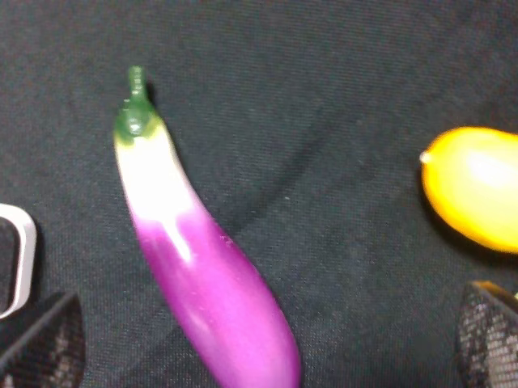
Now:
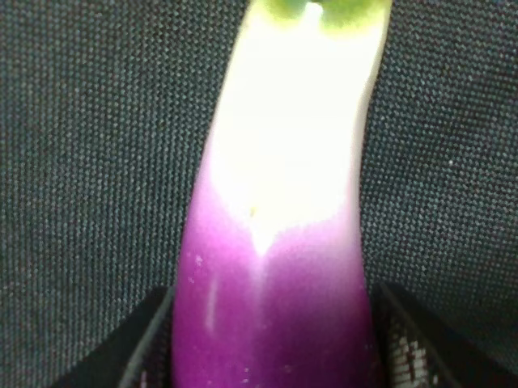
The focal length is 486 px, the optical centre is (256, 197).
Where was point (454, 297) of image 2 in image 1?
on the gripper
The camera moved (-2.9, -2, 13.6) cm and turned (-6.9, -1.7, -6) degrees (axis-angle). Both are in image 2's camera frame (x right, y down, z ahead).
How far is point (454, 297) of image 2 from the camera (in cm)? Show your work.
In image 1: it moves with the camera, so can't triangulate
Estimated depth ≈ 10.8 cm
